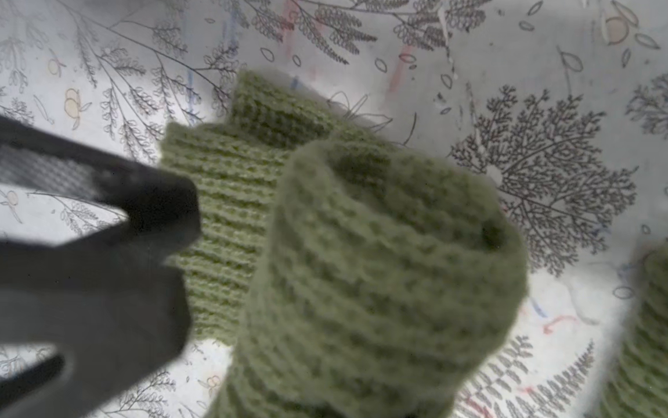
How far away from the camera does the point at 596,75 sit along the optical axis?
11.4 centimetres

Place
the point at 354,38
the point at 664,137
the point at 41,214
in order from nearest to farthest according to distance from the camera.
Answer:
the point at 664,137 < the point at 354,38 < the point at 41,214

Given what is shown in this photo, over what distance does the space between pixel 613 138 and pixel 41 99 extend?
261mm

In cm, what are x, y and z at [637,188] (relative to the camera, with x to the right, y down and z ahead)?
(9.9, -0.6, 11.7)

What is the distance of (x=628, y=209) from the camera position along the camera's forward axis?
0.394 ft

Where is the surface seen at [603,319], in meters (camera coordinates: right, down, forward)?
(0.096, 0.036, 0.132)

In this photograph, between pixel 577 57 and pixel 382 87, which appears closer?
pixel 577 57

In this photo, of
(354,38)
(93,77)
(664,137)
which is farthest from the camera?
(93,77)

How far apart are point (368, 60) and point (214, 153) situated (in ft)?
0.225

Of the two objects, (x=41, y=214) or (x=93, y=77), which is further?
(x=41, y=214)

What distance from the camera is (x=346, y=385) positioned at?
0.077 meters

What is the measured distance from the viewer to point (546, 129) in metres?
0.123

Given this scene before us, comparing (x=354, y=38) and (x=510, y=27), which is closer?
(x=510, y=27)

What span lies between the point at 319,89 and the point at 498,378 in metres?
0.127

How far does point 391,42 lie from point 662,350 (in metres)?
0.125

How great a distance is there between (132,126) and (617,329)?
21.9 centimetres

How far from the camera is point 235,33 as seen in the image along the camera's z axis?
16.0cm

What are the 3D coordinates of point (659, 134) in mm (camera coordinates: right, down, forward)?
(102, -22, 111)

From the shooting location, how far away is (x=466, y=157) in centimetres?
13.7

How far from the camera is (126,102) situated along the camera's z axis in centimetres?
19.2

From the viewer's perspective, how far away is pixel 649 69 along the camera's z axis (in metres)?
0.107

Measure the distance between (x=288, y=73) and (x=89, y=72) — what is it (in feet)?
0.353

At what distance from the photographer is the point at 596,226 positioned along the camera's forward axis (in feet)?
0.411
